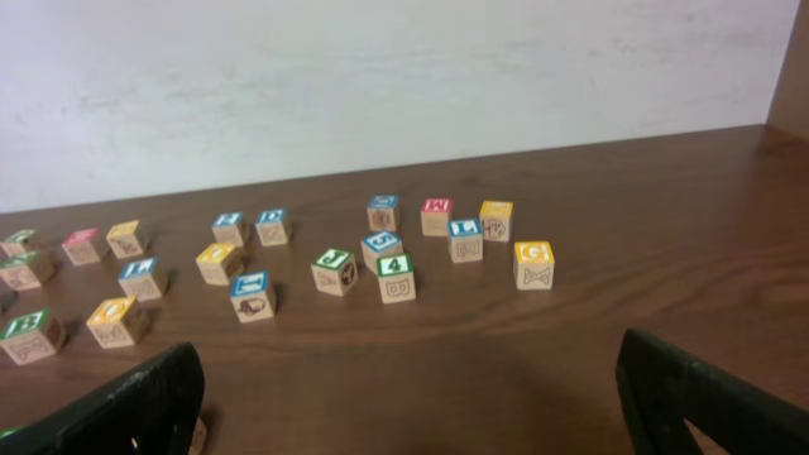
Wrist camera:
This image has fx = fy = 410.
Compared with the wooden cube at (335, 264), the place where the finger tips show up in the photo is lower.
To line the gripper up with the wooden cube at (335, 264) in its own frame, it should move 2.4 inches to the left and 4.5 inches down.
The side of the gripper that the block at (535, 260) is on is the right.
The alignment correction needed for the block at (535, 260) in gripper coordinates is 4.4 inches to the right and 3.9 inches down.
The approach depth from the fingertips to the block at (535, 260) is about 9.0 inches.
